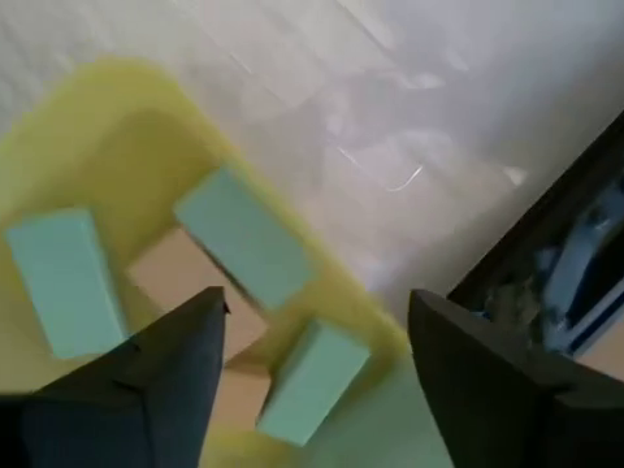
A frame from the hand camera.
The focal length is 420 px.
If I'm looking through this camera, how far away is the yellow tray at (x=24, y=156) (centimetres)?
Answer: 16.1 cm
Figure out whether the spot at pixel (x=606, y=77) or the spot at pixel (x=200, y=167) is nearer the camera.
Answer: the spot at pixel (x=200, y=167)
Tell me if the spot at pixel (x=103, y=254) is nearer to the camera than 40 cm. True or false?
Answer: true
How far does the camera sit from the spot at pixel (x=324, y=434) (centimetres)?
Answer: 22.8 cm
Estimate the real-world distance between the spot at pixel (x=324, y=434) and the yellow tray at (x=24, y=156). Give it in centimetres.
Answer: 19.7 cm
Give me the depth of the spot at pixel (x=618, y=375). Give it in centimetres.
Answer: 26.4 cm
Quick one: depth of the spot at pixel (x=557, y=100) (centimetres)?
Answer: 21.4 cm
